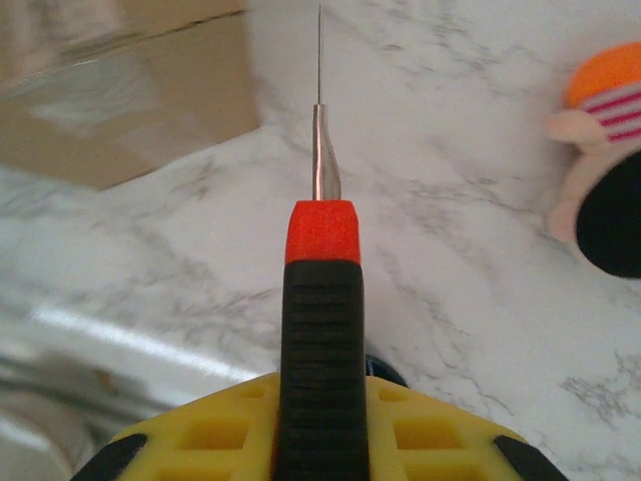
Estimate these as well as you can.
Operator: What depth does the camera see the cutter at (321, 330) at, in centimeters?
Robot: 6.8 cm
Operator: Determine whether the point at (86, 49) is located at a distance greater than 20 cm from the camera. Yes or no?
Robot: no
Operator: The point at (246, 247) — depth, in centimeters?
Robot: 30.6 cm
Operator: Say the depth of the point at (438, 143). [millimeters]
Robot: 317 mm
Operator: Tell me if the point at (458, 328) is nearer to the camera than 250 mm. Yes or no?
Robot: no
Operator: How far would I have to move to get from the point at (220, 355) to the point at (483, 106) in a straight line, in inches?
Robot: 11.4 in
